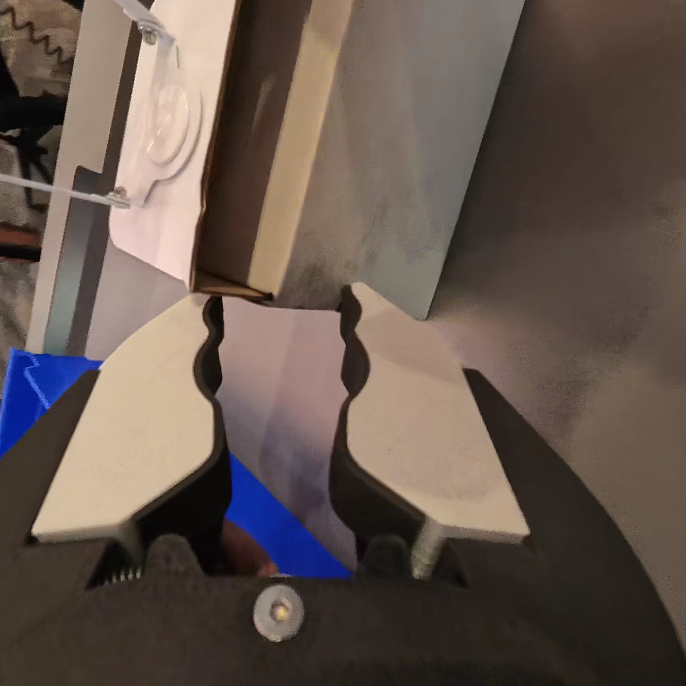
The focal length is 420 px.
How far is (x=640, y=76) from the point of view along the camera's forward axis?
0.533 feet

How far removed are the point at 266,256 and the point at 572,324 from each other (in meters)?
0.12

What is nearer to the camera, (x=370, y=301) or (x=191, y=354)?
(x=191, y=354)

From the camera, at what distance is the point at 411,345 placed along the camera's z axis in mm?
102

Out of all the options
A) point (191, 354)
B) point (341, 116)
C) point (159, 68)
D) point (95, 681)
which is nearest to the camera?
point (95, 681)

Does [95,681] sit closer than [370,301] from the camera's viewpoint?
Yes

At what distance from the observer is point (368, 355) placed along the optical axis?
9.7cm

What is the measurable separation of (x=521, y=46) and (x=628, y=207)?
0.08 metres

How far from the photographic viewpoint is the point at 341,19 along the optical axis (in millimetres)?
102

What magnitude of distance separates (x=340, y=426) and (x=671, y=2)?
0.629ft

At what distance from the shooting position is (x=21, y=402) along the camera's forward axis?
0.29m

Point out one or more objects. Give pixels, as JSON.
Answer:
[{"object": "blue plastic bin", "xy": [39, 396]}]

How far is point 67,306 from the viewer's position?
44.7 cm

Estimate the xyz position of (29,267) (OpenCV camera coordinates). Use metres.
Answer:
(-2.019, -0.484, 2.365)

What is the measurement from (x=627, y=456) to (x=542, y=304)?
6.1 cm

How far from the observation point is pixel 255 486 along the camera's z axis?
260mm

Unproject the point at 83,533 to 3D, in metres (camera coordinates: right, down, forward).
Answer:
(-0.039, 0.028, 0.057)

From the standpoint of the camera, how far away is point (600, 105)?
169 mm
